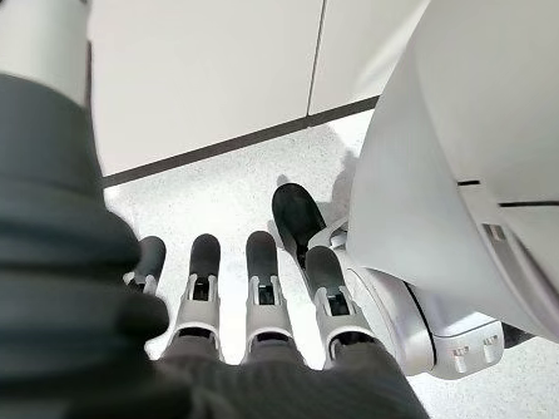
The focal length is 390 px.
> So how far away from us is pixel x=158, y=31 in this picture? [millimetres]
Estimated at 297 millimetres.
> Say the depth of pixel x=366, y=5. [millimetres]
Around 356 millimetres.
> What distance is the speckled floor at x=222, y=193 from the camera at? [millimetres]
Estimated at 533 millimetres.
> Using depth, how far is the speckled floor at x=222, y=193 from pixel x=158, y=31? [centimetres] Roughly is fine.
Estimated: 27 centimetres.
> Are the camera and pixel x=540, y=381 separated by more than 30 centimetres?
Yes.
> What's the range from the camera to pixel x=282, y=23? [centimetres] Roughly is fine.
About 34 centimetres.
